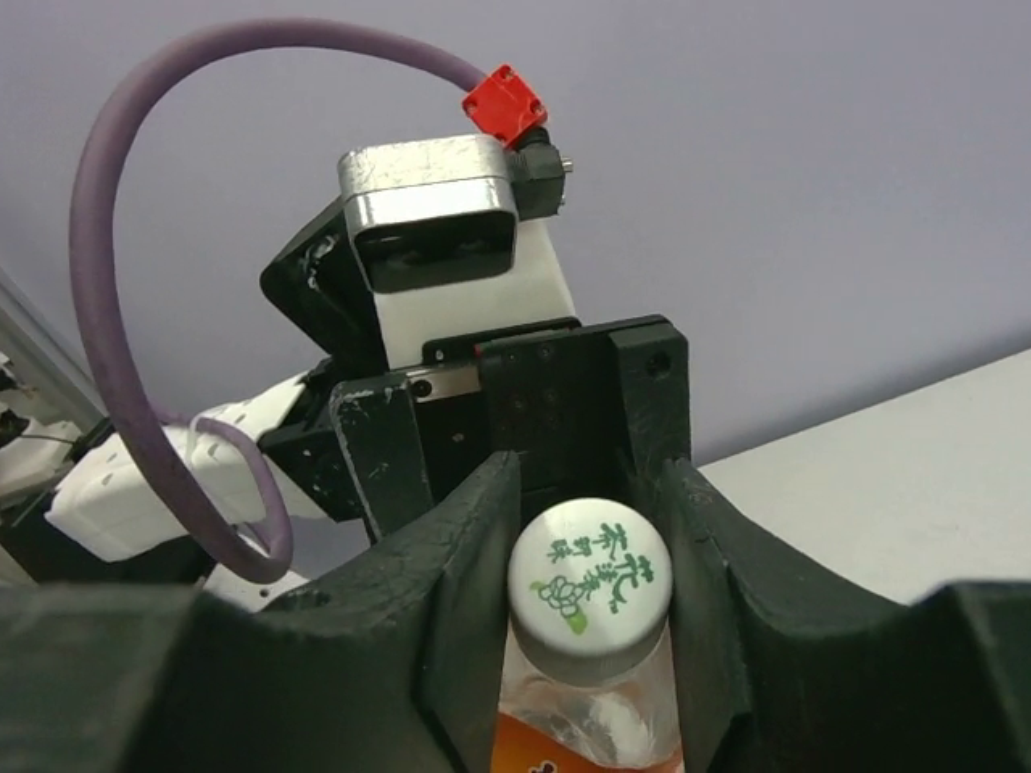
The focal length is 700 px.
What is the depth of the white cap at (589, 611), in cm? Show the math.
Real span ≈ 3.1 cm
Edges: (589, 498), (589, 685)
Span in the image = 685 - 498 = 187 px
Distance from the camera = focal length × real span / span in the image = 700 × 3.1 / 187 = 11.6 cm
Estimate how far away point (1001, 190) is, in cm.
71.0
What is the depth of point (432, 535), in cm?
9.8
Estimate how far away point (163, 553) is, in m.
0.448
